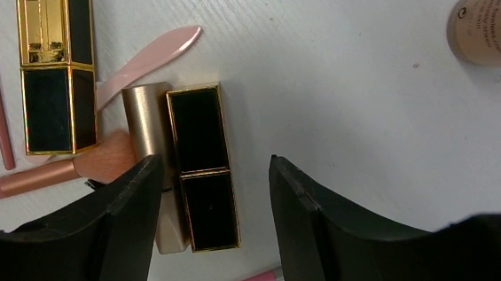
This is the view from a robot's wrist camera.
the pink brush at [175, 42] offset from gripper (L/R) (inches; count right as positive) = -0.7
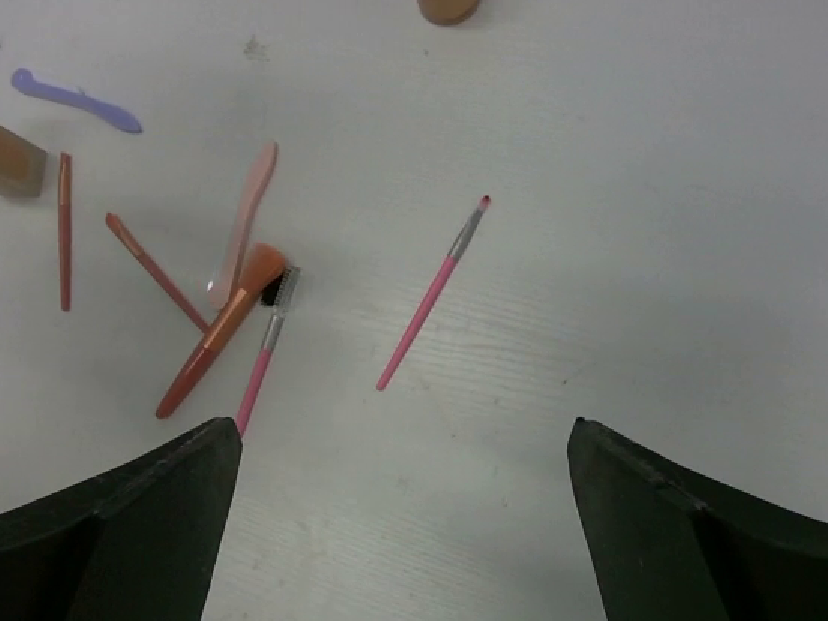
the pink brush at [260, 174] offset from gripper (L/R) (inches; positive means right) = -3.3
